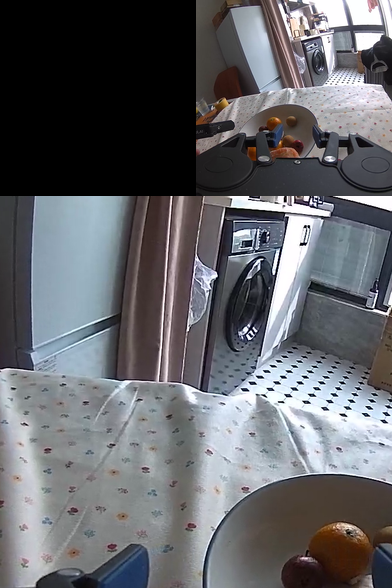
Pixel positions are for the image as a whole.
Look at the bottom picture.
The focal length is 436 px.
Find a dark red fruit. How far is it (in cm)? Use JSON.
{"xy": [301, 573], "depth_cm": 24.8}
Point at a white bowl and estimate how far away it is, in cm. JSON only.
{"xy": [267, 525], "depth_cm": 27.5}
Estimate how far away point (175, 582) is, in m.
0.25
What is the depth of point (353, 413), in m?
2.09
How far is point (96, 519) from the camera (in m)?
0.28
